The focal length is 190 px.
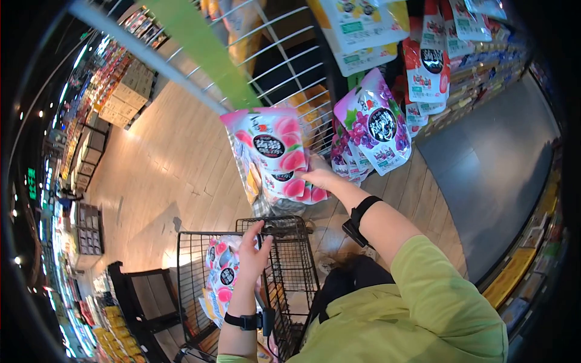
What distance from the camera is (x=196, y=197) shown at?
6.096 ft

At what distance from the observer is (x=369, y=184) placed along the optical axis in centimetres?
135.0

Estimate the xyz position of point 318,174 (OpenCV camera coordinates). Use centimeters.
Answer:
(5.9, -2.3, 41.8)

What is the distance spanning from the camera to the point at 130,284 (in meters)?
1.12

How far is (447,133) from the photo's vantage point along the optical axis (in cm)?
117.5

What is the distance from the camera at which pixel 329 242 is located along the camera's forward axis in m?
1.38

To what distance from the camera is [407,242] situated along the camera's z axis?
0.793ft

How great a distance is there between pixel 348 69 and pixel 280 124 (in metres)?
0.14

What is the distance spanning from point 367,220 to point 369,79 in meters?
0.26

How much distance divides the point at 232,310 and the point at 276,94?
1.458 feet

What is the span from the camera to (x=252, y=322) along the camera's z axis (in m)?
0.31

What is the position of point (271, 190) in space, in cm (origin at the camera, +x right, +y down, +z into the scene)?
(-6.0, 1.9, 53.4)

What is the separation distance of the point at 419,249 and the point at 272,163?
327 mm

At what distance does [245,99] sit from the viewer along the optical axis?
26.2 cm

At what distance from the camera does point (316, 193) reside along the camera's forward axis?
0.61 meters

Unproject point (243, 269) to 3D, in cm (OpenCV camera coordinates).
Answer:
(-10.5, 18.3, 36.0)
